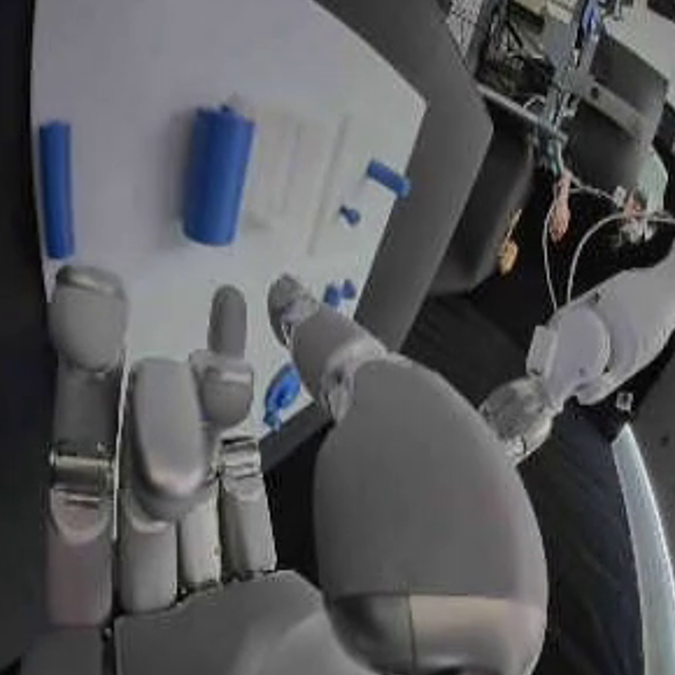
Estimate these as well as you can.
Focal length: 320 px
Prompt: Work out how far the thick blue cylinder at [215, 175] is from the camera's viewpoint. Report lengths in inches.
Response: 5.6 inches

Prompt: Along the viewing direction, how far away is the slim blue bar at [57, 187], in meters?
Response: 0.089 meters

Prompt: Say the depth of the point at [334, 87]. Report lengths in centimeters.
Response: 22.0 centimeters

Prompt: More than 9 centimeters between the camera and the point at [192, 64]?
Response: Yep

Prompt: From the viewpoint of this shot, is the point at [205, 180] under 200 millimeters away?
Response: Yep

